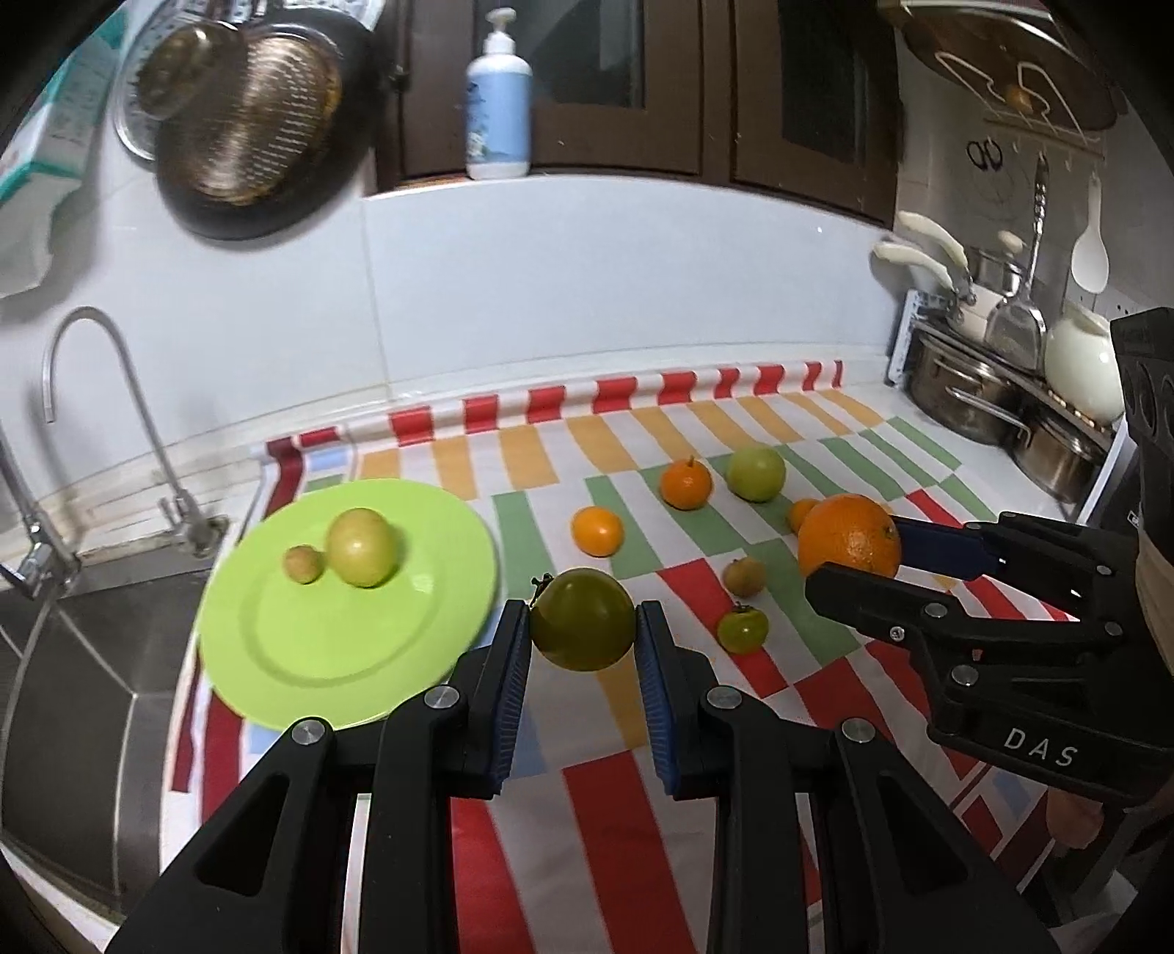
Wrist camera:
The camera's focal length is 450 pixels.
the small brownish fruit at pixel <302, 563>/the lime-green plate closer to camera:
the lime-green plate
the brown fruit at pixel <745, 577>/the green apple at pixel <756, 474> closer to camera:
the brown fruit
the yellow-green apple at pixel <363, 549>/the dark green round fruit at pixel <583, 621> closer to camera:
the dark green round fruit
